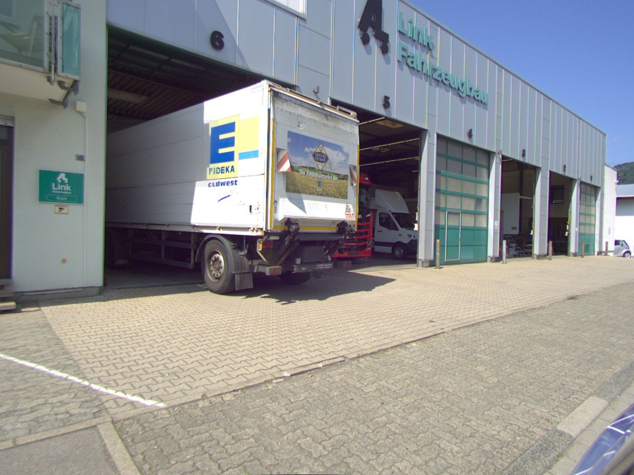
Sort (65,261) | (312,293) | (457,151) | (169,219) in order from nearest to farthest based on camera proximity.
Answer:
(65,261) → (312,293) → (169,219) → (457,151)

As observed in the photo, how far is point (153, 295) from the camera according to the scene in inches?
276

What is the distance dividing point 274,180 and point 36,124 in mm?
3918

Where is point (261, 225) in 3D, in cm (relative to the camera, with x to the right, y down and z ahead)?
(-93, -19, 653)

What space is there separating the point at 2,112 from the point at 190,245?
3.68m

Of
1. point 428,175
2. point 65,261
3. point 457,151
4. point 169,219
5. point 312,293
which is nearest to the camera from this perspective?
point 65,261

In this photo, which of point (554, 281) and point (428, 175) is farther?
point (428, 175)

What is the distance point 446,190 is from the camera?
15255 mm

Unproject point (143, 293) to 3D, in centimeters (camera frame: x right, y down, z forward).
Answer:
(-318, 99, 710)

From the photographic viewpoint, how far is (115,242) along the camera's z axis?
1044 cm

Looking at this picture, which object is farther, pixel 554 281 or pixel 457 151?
pixel 457 151

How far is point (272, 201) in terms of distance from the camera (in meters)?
6.41

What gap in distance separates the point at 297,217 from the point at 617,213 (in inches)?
1338

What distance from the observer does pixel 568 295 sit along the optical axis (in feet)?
31.1

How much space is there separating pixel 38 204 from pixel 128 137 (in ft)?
13.3

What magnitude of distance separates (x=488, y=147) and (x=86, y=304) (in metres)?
15.9

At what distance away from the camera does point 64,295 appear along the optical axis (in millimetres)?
6487

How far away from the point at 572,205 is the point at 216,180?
25.5 meters

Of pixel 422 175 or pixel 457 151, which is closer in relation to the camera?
pixel 422 175

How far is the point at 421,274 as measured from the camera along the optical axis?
38.9 ft

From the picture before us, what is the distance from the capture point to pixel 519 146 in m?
19.0

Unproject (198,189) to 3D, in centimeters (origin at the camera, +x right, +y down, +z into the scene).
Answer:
(-235, -91, 769)

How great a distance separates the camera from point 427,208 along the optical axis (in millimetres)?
14059
